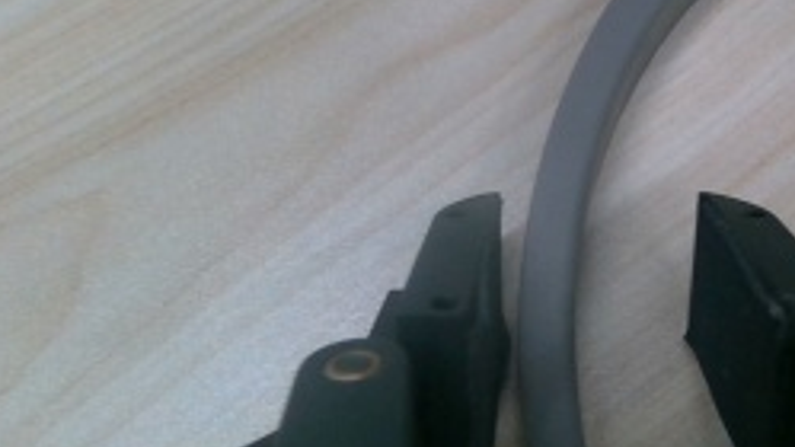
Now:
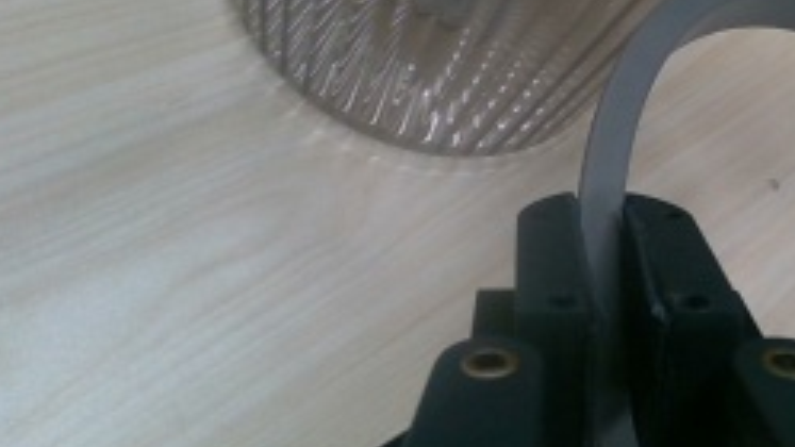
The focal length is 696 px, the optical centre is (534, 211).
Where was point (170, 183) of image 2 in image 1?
out of view
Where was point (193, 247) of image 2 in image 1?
[387, 29]
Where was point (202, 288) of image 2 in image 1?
[408, 96]
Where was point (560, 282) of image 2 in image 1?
on the gripper
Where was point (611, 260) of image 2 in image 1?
moved
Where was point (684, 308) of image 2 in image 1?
on the gripper
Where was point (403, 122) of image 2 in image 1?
out of view
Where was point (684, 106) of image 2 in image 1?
out of view
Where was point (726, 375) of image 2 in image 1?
on the gripper
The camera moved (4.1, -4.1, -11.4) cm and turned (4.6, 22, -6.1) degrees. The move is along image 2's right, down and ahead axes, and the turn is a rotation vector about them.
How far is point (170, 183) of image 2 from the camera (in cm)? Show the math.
In image 1: out of view, so can't triangulate
Estimated depth: about 22.9 cm
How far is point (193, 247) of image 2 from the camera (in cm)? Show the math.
In image 1: (387, 29)
Lens distortion: small
Corrected for the turn = (387, 29) rotated by (-4.6, -22, 6.1) degrees = (96, 30)
Parallax in y = 30 - 247 = -217 px
Pixels from centre = 30 - 211 = -181 px
Depth = (focal length * move down - pixels from centre * move ahead) / parallax = (696 * (-4.1) - (-181) * (-11.4)) / (-217) = (-2853.6 - 2063.4) / (-217) = -4917 / (-217) = 22.7 cm
